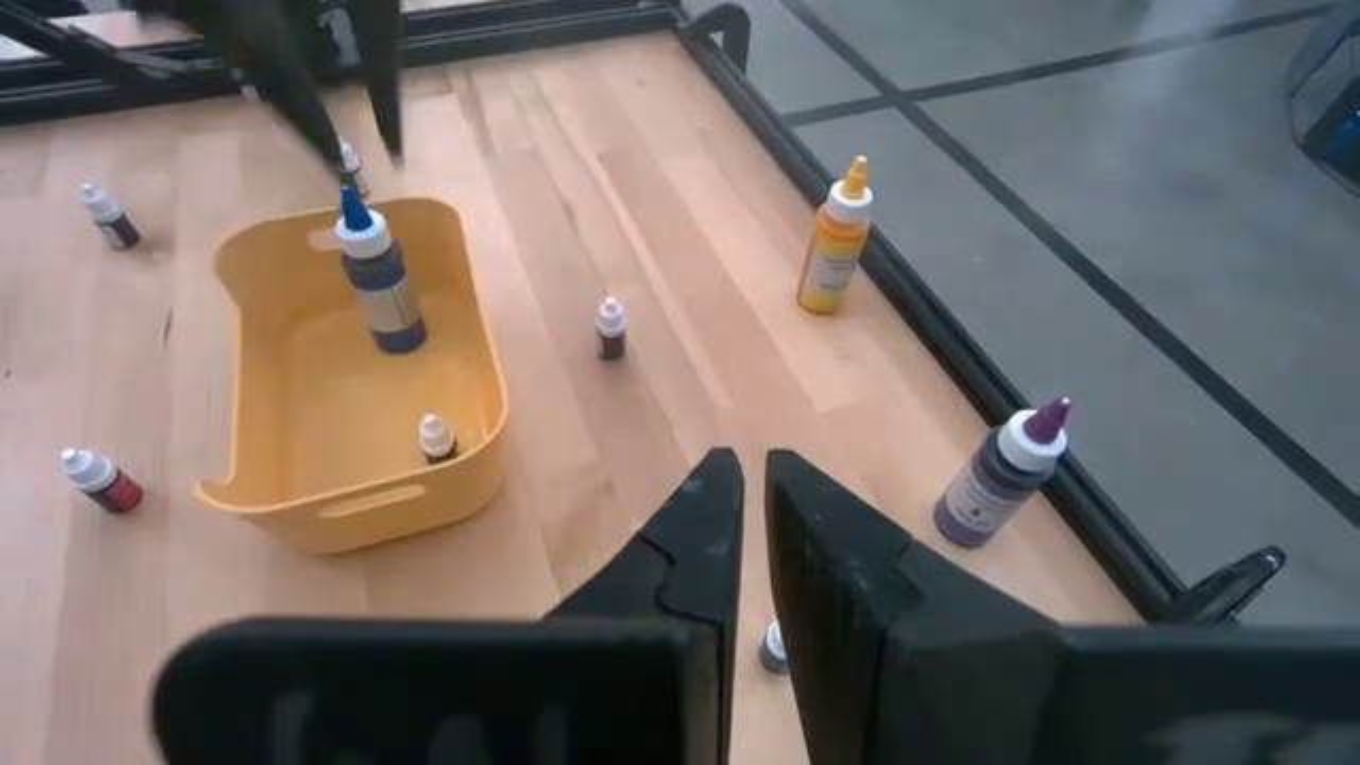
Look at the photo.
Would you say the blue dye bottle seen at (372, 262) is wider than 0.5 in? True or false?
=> true
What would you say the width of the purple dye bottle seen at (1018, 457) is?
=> roughly 1.4 in
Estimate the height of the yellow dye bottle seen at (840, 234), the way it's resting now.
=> roughly 4.3 in
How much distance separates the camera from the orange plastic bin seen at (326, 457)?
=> roughly 15.8 in
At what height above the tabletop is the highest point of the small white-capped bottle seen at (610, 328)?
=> roughly 1.5 in
